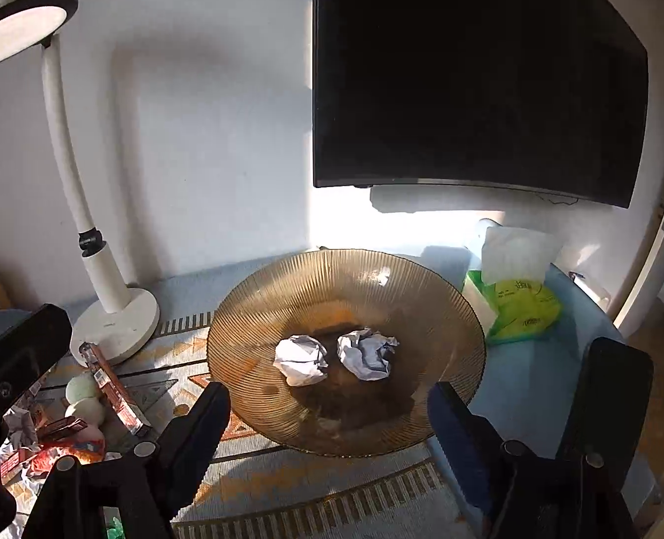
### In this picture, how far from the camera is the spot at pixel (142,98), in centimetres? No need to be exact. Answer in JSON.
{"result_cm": 31}

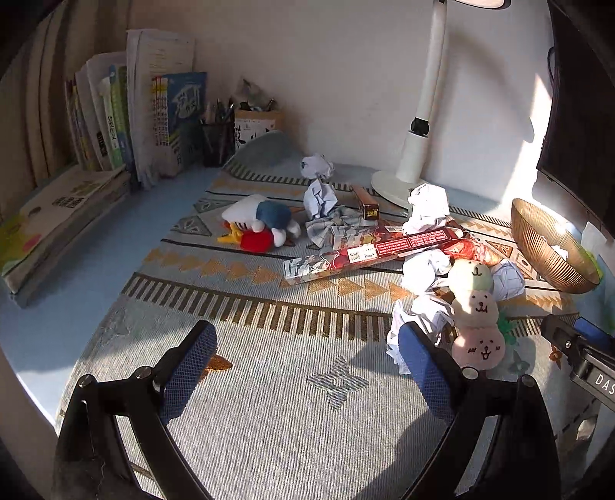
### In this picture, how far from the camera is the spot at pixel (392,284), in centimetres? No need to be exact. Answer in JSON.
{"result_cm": 23}

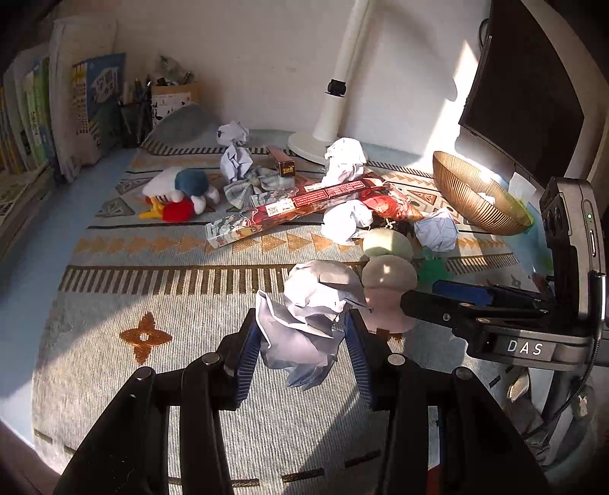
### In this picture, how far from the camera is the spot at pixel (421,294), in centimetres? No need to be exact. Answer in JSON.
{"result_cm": 14}

